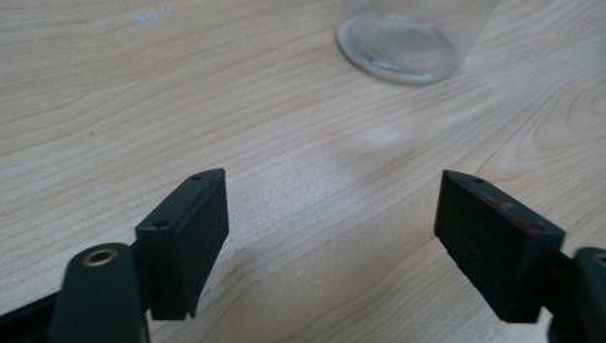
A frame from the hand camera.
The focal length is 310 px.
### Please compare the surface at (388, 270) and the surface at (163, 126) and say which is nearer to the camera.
the surface at (388, 270)

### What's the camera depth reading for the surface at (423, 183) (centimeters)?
around 13.8 centimeters

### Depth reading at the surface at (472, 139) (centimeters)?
around 15.5 centimeters

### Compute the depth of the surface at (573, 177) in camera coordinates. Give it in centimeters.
around 14.7 centimeters

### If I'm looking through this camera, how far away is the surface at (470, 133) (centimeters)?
around 15.7 centimeters

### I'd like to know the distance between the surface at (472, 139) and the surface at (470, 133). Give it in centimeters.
around 0.4 centimeters

